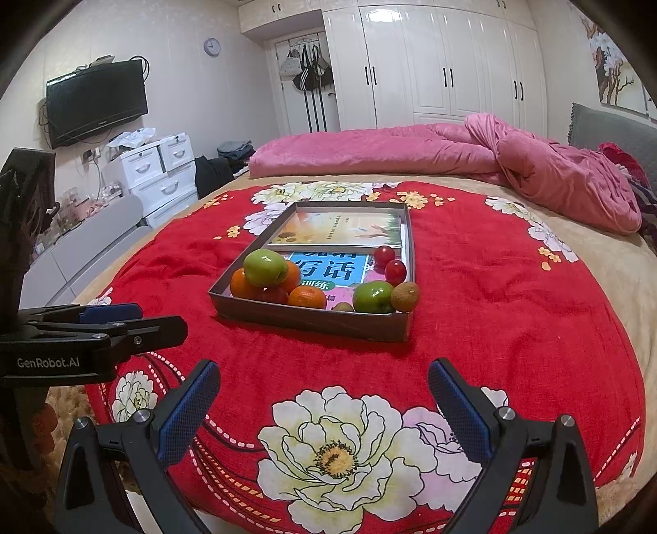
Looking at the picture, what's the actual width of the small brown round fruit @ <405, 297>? 2.5 cm.
